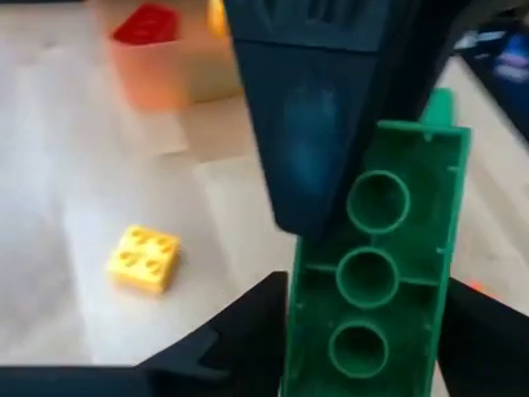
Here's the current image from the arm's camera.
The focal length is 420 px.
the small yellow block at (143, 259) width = 3.7cm.
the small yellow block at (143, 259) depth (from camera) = 25.6cm.
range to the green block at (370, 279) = 9.1cm.
